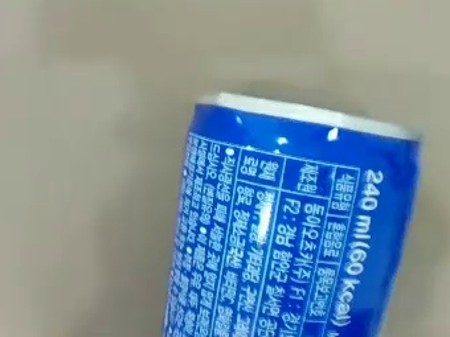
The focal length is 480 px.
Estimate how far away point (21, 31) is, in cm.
12.7
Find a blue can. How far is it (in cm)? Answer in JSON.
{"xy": [298, 193], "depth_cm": 8.3}
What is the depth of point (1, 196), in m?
0.140
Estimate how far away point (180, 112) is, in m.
0.137
